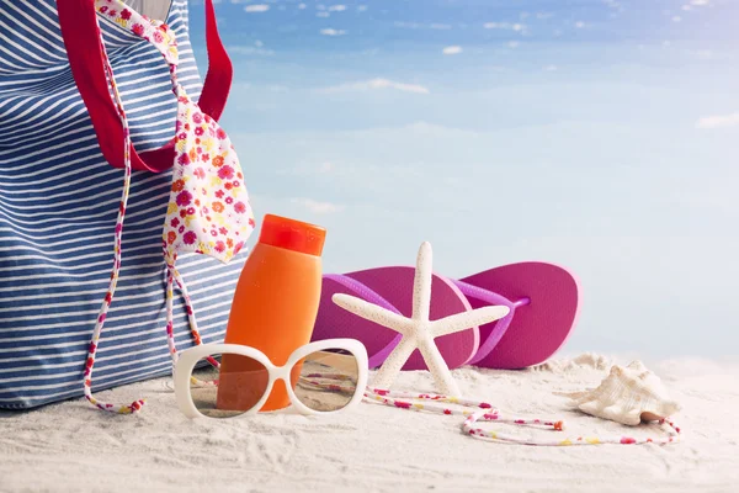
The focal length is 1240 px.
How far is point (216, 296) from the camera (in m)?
1.07
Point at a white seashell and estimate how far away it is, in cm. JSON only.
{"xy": [627, 397], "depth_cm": 100.1}
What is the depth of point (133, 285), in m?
1.00
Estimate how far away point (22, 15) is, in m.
1.03
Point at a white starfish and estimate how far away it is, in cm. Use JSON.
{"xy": [419, 328], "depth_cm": 107.4}
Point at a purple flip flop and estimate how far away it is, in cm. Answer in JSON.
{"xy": [397, 302], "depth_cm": 118.6}
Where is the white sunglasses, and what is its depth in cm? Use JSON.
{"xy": [258, 376], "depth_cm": 89.8}
